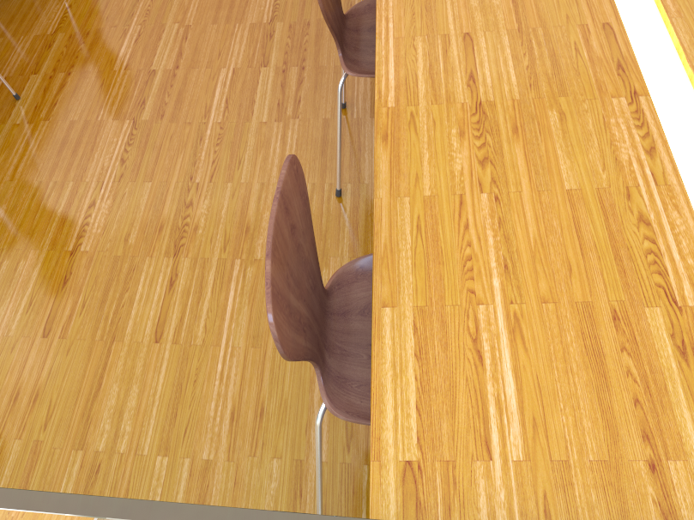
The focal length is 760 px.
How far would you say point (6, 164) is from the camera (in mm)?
2463

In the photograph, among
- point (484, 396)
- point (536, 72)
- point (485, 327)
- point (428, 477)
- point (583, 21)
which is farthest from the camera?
point (583, 21)

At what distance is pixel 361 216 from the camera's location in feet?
7.07

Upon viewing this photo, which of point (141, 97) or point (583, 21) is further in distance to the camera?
point (141, 97)

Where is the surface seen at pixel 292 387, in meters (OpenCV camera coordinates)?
(-0.13, 0.30, 1.81)

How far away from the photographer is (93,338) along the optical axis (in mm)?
1961

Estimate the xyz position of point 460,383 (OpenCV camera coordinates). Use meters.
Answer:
(0.16, 0.17, 1.09)

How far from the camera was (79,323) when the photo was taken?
1998 mm

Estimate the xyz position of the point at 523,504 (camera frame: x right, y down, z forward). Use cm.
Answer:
(22, 30, 97)

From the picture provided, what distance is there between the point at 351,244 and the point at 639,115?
89cm

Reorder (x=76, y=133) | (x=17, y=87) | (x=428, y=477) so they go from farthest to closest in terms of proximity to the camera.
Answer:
(x=17, y=87)
(x=76, y=133)
(x=428, y=477)

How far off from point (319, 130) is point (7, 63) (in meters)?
1.34

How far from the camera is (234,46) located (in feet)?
9.13

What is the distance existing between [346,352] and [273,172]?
3.37ft

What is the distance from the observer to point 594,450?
3.30 ft

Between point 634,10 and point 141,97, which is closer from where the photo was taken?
point 634,10

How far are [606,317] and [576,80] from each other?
0.58 metres

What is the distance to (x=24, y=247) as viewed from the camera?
220cm

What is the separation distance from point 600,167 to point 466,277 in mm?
343

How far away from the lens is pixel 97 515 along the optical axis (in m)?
0.83

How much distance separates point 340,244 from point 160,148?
0.75 metres

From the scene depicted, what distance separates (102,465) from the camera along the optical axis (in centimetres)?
172

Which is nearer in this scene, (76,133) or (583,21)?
(583,21)
